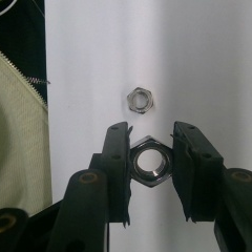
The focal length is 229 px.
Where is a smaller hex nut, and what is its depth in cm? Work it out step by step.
Location: (140, 99)
Edge pixels: (127, 100), (152, 100)
Apparent size = 152 − 127 = 25 px
True size ≈ 2.2 cm
Distance from the camera = focal length × true size ÷ apparent size = 229 × 2.2 ÷ 25 = 20.2 cm
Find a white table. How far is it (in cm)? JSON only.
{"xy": [233, 67], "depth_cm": 20.9}
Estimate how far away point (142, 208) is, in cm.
20.9
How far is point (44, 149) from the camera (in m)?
0.231
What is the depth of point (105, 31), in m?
0.203
